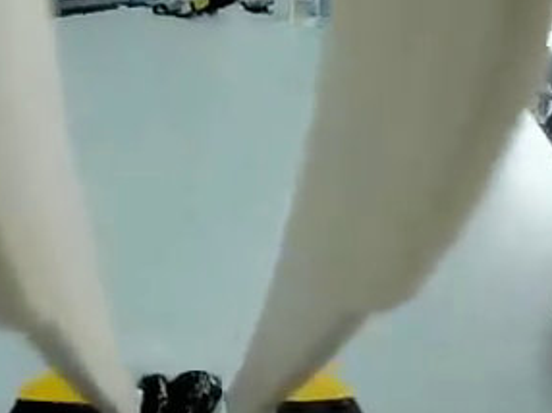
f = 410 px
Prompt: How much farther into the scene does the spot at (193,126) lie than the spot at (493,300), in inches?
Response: 5.3

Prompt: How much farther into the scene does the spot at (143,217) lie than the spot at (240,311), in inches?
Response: 1.7

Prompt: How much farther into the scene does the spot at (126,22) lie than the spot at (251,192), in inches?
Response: 24.3

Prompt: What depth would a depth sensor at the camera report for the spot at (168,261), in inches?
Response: 7.4

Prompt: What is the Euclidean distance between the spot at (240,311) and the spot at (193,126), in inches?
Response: 8.2

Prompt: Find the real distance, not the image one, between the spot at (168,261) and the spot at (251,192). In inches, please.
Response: 3.4

